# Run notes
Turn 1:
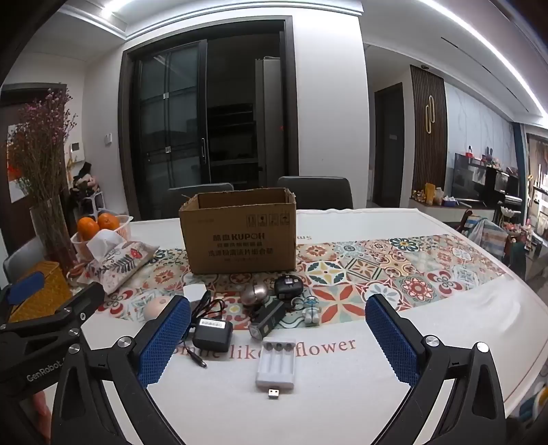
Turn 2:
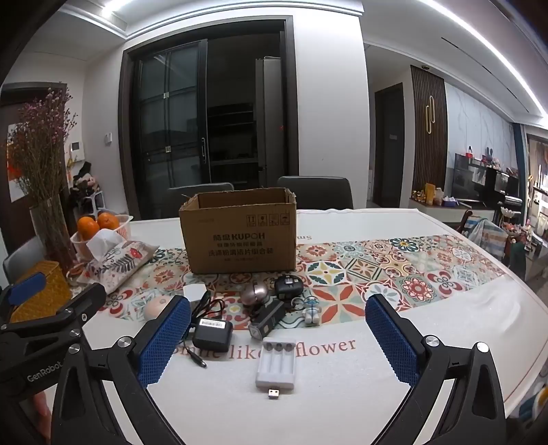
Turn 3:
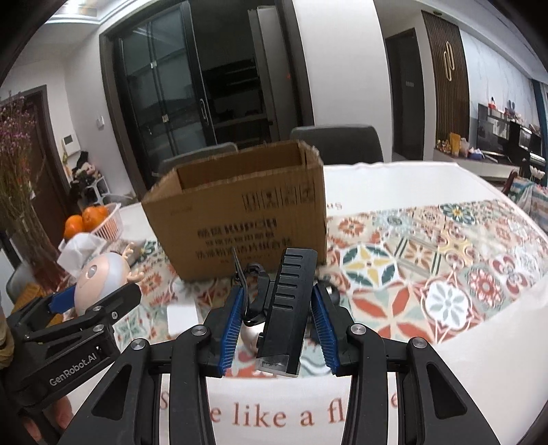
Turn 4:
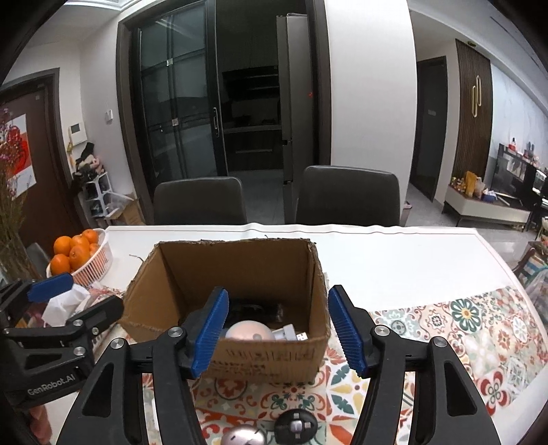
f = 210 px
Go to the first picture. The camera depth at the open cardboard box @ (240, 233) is 396 mm.
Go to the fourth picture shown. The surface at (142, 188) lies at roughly 1503 mm from the camera.
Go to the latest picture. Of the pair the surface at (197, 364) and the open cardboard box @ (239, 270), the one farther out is the open cardboard box @ (239, 270).
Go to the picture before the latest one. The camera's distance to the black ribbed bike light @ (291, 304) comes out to 101 mm.
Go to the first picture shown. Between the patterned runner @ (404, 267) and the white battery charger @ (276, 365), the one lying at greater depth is the patterned runner.
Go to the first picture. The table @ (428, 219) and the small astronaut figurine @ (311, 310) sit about 728 mm from each other.
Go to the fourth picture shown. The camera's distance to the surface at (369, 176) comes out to 676 mm.
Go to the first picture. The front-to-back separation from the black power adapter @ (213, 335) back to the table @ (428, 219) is 460 mm.
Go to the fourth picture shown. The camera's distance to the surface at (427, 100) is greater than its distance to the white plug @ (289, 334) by 1763 mm.
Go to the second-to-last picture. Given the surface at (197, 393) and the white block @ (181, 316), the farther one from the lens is the white block @ (181, 316).
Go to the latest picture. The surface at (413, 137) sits 1075 mm from the camera.
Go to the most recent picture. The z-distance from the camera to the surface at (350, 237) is 529 mm.
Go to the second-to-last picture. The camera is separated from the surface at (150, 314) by 265 mm.
